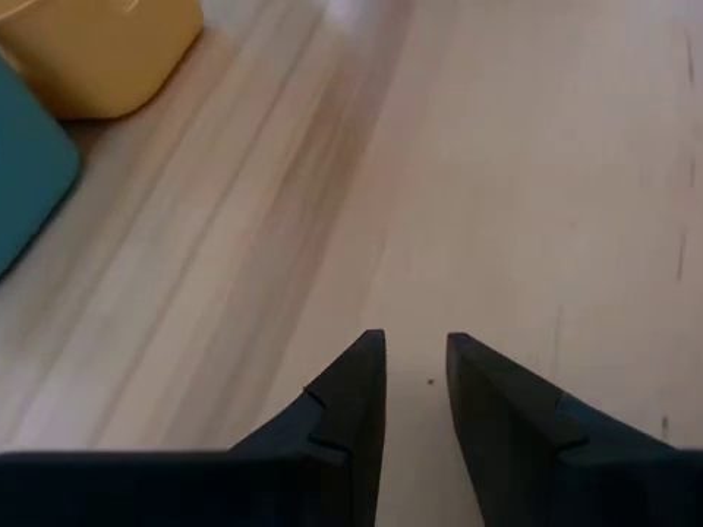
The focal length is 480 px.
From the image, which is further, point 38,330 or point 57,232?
point 57,232

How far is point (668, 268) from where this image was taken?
10.8 cm

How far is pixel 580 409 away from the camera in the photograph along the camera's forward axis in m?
0.07

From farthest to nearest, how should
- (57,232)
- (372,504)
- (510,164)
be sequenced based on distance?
(57,232)
(510,164)
(372,504)

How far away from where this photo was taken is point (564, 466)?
0.177 ft

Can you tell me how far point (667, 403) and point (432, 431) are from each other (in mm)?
49

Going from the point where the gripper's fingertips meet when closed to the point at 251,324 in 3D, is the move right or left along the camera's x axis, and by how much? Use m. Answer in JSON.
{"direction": "left", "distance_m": 0.044}

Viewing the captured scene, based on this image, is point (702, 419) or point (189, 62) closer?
point (702, 419)

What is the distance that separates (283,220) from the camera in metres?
0.16

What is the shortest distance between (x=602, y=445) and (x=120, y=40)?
0.24m

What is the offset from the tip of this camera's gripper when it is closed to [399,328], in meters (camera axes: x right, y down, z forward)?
(-0.002, -0.003, 0.016)

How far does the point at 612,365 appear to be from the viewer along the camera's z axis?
0.10 m

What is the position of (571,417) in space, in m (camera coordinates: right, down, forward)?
(0.031, 0.021, 0.064)

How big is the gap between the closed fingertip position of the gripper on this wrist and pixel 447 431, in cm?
1.9

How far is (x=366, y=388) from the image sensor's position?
75mm

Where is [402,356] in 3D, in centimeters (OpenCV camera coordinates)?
(1.3, 2.4, 12.0)

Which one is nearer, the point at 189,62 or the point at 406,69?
the point at 406,69

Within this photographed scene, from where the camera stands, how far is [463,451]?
0.09 metres

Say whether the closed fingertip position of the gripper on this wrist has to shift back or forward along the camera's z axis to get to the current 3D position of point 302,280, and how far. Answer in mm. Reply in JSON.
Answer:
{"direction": "forward", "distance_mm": 36}

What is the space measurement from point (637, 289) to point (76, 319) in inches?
6.93

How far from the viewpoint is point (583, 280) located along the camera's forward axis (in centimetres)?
11.4

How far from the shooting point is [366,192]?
0.507ft

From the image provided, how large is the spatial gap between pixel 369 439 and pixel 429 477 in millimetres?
39

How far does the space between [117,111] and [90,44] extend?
33 mm

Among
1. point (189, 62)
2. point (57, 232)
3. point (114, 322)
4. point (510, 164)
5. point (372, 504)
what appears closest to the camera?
point (372, 504)

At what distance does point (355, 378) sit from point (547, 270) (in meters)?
0.07

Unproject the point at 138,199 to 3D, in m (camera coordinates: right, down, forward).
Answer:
(-0.086, -0.026, 0.197)
